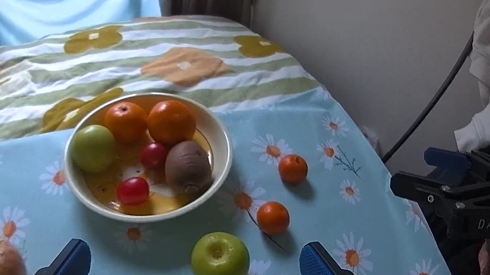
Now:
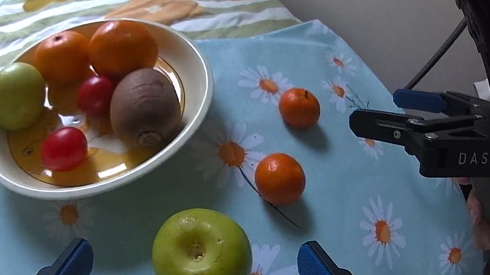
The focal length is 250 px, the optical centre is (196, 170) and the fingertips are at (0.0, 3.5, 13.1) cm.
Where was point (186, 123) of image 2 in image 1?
[214, 179]
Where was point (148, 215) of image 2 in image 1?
[188, 236]
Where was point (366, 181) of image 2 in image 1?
[343, 220]
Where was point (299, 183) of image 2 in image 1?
[285, 221]
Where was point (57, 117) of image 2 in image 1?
[122, 165]
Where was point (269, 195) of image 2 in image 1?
[265, 228]
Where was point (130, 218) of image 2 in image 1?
[175, 238]
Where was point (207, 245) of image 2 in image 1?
[224, 251]
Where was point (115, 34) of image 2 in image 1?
[168, 114]
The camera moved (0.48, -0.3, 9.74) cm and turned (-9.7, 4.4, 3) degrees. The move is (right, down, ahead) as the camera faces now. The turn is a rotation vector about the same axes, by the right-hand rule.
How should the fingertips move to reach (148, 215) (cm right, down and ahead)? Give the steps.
In image 1: (188, 236)
Lens distortion: small
With the camera's turn undone = (188, 236) rotated by (9.7, -4.4, -3) degrees = (171, 193)
Disparity in x = 171 - 148 = 23 px
Pixels from centre = 171 - 196 = -25 px
Depth = (focal length · move right - pixels from centre · move ahead) / disparity = (250 · 0.48 - (-25) · 9.74) / 23 = (120 - (-243.5)) / 23 = 363.5 / 23 = 15.8 cm
Right of the camera = (x - centre x) · depth / focal length = (148 - 196) · 15.8 / 250 = -3.0 cm
Down from the camera = (y - centre y) · depth / focal length = (215 - 170) · 15.8 / 250 = 2.8 cm
From the fingertips = (right, down, depth) - fingertips = (-3.0, 2.8, 15.8) - (0.0, 3.5, 13.1) = (-3.0, -0.7, 2.7) cm
Between the fingers? no
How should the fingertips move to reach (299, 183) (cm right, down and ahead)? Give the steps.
In image 1: (285, 221)
Lens distortion: small
With the camera's turn undone = (285, 221) rotated by (9.7, -4.4, -3) degrees = (264, 173)
Disparity in x = 264 - 299 = -35 px
Pixels from centre = 264 - 196 = 68 px
Depth = (focal length · move right - pixels from centre · move ahead) / disparity = (250 · 0.48 - 68 · 9.74) / (-35) = (120 - 662.32) / (-35) = -542.32 / (-35) = 15.5 cm
Right of the camera ≈ 6.8 cm
Down from the camera ≈ 0.8 cm
From the fingertips = (right, down, depth) - fingertips = (6.8, 0.8, 15.5) - (0.0, 3.5, 13.1) = (6.8, -2.7, 2.4) cm
Between the fingers? no
